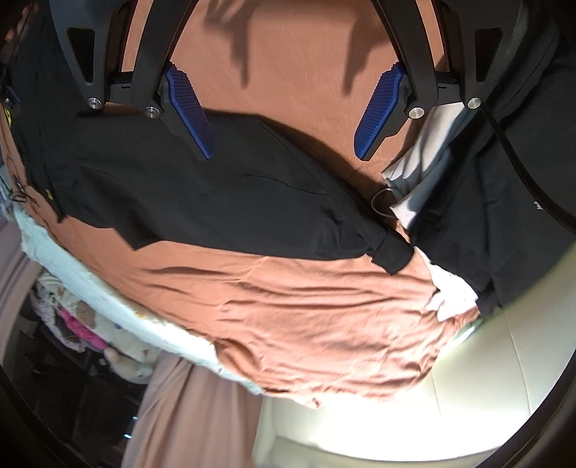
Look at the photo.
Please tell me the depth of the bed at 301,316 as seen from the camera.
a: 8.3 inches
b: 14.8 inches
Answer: b
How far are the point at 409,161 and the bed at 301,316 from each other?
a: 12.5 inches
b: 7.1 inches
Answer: a
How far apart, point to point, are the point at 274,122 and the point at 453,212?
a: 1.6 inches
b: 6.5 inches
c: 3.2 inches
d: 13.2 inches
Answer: b
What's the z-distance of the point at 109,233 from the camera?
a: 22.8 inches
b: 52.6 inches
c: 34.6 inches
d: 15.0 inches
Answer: d
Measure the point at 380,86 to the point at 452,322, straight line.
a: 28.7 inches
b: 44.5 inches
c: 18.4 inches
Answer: c
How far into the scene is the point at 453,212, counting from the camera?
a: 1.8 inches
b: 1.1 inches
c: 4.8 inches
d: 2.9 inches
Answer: c
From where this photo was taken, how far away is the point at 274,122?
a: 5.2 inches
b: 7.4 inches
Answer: b
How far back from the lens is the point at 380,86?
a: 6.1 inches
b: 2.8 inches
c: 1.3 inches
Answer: b
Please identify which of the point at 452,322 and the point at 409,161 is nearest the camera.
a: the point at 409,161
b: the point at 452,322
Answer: a
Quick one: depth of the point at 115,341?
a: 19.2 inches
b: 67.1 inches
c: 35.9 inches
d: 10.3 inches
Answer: c
